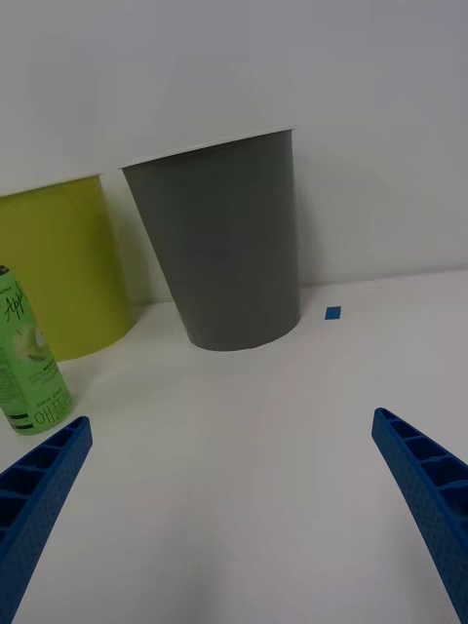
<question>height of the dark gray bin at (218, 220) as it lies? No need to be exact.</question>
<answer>around 0.22 m</answer>
